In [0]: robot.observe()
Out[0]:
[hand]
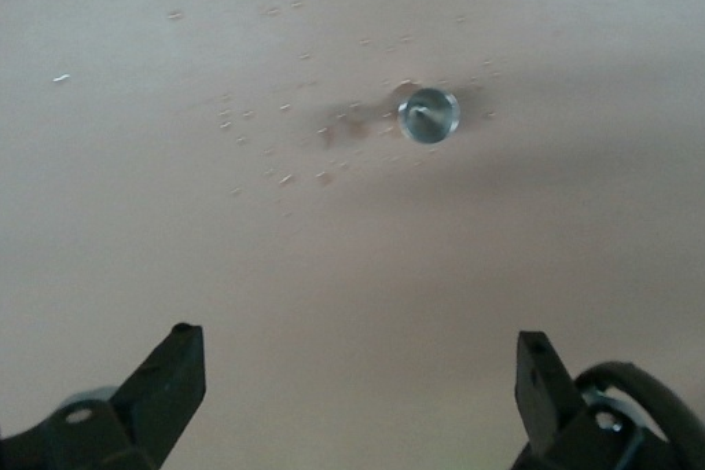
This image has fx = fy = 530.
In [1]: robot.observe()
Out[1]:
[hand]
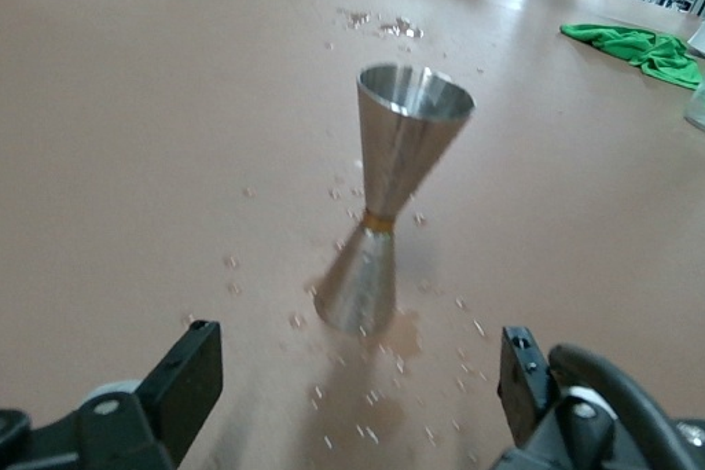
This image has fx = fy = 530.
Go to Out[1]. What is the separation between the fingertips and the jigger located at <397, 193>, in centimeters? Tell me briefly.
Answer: About 7.3 centimetres straight-line.
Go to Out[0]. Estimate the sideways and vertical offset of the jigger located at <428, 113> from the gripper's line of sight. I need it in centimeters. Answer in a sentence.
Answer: The move is 3.8 centimetres right and 7.3 centimetres up.
